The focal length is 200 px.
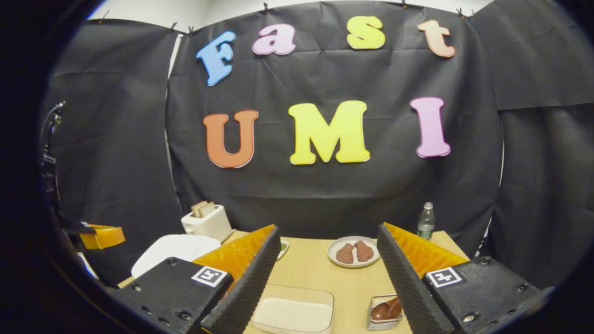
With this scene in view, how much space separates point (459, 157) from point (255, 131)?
3.334 feet

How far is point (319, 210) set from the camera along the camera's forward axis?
890 millimetres

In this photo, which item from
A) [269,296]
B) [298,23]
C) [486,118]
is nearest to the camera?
[269,296]

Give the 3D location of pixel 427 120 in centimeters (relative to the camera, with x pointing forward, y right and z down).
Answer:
(73.2, 59.0, -23.5)

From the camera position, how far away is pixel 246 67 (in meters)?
0.89

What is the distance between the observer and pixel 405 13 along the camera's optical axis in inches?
26.80

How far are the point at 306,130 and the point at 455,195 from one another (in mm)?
828

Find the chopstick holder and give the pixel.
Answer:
(383,325)

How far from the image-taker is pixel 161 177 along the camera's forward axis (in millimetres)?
872

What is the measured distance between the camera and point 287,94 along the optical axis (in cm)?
89.0

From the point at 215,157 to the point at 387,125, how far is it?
2.842 feet

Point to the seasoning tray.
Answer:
(283, 246)

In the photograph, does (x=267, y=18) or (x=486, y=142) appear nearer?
(x=486, y=142)

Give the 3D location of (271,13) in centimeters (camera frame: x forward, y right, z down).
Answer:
(80.8, -20.9, -101.0)

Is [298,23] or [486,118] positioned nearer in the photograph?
[486,118]

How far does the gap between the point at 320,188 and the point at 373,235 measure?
367 mm

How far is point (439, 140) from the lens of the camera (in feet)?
2.37

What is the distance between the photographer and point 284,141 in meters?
0.91

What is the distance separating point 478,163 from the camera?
0.67 meters
